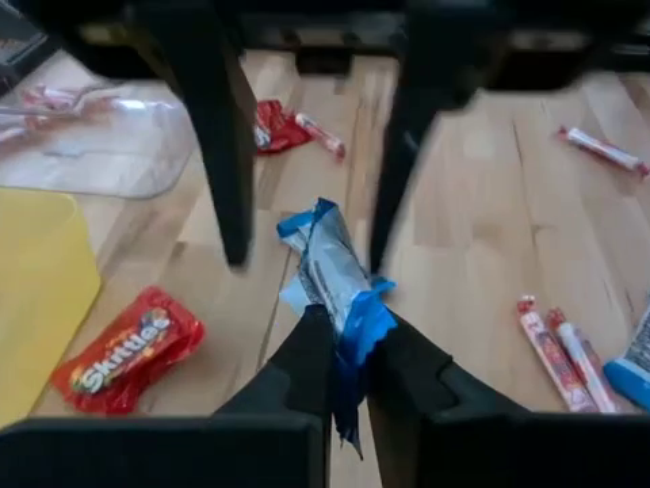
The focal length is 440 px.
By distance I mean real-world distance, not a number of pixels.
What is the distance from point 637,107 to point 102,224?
519mm

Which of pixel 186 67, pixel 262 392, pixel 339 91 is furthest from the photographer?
pixel 339 91

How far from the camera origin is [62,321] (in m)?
0.252

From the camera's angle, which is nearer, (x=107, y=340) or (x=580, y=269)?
(x=107, y=340)

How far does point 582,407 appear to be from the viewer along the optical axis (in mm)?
236

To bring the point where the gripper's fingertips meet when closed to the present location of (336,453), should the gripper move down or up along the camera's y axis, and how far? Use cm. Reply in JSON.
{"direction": "down", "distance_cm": 8.8}

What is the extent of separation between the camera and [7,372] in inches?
8.27

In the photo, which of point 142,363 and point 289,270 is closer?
point 142,363

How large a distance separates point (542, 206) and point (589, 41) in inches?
9.35

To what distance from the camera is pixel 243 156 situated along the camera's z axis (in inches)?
5.53

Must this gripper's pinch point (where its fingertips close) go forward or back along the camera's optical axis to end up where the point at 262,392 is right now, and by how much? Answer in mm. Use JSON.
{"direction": "back", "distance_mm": 46}

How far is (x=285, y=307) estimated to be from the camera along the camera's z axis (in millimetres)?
286

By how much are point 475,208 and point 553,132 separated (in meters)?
0.144

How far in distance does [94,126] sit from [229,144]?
1.180 ft

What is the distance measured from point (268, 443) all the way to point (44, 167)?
433 mm

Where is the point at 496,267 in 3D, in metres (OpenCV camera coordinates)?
(0.119, 0.017, 0.311)

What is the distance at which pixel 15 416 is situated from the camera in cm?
22.2

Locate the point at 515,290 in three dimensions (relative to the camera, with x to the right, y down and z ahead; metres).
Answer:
(0.127, 0.031, 0.299)

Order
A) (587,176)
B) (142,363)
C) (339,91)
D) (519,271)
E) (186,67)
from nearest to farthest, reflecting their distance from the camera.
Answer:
1. (186,67)
2. (142,363)
3. (519,271)
4. (587,176)
5. (339,91)

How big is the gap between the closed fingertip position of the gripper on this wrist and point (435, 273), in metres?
0.210

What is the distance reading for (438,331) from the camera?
0.276m

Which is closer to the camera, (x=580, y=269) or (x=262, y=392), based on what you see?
(x=262, y=392)

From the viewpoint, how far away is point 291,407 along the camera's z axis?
6.0cm

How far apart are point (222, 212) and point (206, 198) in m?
0.233

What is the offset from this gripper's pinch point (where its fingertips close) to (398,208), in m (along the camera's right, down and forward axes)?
(0.017, -0.031, 0.021)

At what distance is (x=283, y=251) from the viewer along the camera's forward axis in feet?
1.047

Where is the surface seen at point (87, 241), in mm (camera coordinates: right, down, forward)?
(-148, -1, 265)
